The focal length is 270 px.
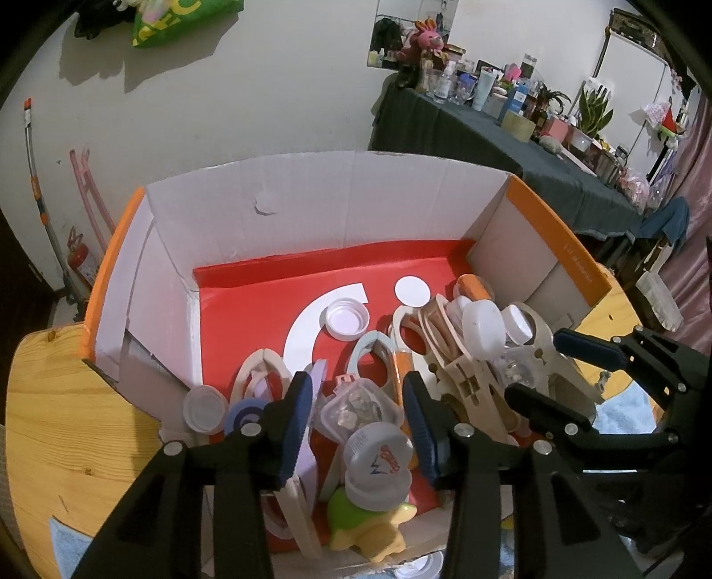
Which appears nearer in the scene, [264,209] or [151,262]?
[151,262]

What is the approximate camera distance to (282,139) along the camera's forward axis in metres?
0.83

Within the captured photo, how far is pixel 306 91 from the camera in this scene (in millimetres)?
695

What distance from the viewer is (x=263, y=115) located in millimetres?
721

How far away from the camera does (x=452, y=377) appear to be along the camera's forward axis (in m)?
0.16

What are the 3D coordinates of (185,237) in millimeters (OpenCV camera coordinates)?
(-115, -48, 153)

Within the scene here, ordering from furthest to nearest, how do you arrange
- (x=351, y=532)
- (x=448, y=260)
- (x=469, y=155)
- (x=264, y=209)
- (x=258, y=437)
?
(x=469, y=155) > (x=448, y=260) > (x=264, y=209) > (x=351, y=532) > (x=258, y=437)

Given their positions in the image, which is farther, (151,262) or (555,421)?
(151,262)

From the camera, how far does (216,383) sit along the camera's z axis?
0.17 metres

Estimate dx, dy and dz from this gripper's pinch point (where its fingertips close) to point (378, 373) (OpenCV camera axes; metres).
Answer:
(0.016, 0.010, 0.057)

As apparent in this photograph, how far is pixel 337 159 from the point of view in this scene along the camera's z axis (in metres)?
0.15

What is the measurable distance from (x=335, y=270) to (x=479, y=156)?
0.50 meters

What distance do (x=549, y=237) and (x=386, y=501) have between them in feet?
0.67

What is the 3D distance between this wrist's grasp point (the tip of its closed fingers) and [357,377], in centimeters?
2.9

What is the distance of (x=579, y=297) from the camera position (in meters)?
0.15

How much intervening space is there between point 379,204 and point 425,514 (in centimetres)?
21.3

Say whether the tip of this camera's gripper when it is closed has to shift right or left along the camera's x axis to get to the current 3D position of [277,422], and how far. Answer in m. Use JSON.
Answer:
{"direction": "left", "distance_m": 0.026}

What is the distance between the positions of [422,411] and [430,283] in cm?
16.9

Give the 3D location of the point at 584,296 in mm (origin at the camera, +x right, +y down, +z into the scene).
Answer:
(159, -9, 141)

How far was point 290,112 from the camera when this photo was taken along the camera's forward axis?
746 millimetres

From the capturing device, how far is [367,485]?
0.10 m

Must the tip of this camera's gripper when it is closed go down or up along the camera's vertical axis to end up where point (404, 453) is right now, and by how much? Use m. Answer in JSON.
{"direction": "down", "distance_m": 0.031}

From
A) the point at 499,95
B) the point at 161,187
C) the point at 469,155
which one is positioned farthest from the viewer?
the point at 499,95

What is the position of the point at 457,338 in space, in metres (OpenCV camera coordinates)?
(0.062, 0.018, 0.160)

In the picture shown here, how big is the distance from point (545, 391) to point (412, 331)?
4.41 inches

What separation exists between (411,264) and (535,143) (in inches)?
30.05

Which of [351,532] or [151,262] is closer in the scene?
[351,532]
